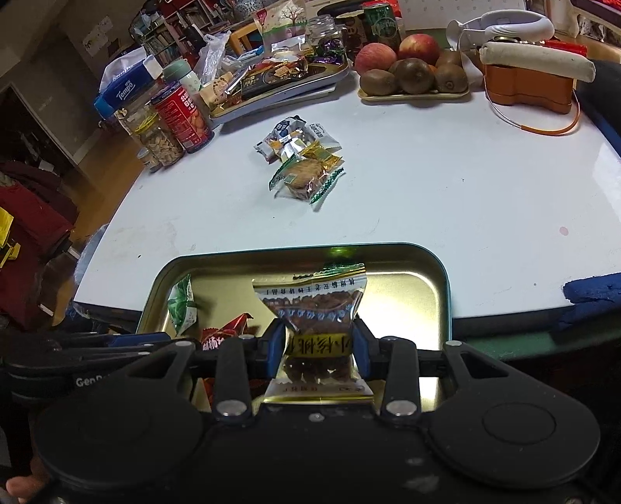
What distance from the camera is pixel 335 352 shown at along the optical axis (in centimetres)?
12.9

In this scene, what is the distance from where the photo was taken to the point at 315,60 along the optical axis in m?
0.47

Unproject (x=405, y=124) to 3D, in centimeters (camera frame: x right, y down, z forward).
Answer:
(12.3, -18.5, 37.0)

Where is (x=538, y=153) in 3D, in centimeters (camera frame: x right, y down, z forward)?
(26.9, -12.4, 26.3)

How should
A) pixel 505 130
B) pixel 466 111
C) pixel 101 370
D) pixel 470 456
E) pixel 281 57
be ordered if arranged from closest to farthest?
pixel 470 456
pixel 101 370
pixel 505 130
pixel 466 111
pixel 281 57

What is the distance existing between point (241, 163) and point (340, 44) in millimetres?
359

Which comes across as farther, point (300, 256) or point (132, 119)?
point (132, 119)

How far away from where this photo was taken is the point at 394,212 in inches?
11.37

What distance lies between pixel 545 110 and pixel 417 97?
21.2cm

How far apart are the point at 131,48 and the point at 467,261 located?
3.73 meters

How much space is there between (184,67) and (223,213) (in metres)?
0.39

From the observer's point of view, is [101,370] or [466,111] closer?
[101,370]

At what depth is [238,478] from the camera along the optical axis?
0.04 meters

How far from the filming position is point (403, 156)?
33.3 centimetres

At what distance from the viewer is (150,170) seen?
0.60 meters

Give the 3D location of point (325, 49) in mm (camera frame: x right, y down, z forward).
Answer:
(13, -432, 500)

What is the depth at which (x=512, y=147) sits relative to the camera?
11.12 inches

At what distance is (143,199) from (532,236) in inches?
26.47

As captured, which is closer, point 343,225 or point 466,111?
point 343,225

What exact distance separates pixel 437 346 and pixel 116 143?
12.023 feet

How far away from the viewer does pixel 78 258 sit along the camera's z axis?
4.017 ft

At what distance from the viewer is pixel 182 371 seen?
2.72 inches

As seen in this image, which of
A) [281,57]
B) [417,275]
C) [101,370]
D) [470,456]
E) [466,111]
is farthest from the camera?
[281,57]
